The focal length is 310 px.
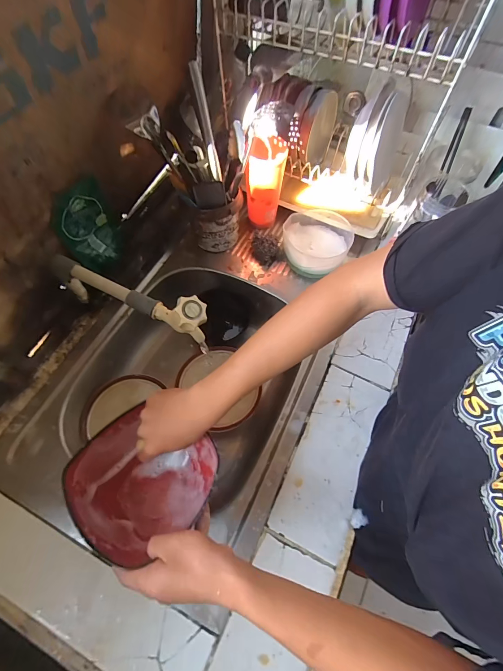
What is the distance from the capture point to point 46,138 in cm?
45.8

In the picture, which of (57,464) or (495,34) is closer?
(57,464)

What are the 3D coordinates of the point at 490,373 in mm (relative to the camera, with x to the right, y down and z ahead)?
(182, 29, 233)

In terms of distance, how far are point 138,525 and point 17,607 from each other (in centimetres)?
22.7

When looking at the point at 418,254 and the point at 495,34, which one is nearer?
the point at 418,254

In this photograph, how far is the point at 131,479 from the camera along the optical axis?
1.434 ft

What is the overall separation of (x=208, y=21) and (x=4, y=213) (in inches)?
22.22

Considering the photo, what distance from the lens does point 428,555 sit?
0.931ft

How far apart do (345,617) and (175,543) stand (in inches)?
6.90

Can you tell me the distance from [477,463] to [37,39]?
0.685 m

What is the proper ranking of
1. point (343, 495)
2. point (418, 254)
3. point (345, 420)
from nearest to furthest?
point (418, 254), point (343, 495), point (345, 420)

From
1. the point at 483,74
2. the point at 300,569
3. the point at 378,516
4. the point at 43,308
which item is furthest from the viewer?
the point at 483,74

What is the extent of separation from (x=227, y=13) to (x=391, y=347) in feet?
2.191

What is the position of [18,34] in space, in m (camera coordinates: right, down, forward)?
(-0.286, -0.370, 0.376)

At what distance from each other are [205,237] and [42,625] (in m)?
0.694

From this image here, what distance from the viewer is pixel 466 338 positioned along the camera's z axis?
0.917 ft

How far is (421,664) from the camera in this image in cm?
25.7

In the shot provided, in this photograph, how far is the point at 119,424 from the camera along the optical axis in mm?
440

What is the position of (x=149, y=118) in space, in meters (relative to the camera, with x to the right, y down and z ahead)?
(-0.172, -0.369, 0.520)

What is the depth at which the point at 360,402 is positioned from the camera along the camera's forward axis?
56.3 centimetres

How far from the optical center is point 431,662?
0.260 meters

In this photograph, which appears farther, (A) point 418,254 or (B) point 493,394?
(A) point 418,254

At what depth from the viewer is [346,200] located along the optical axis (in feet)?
2.389
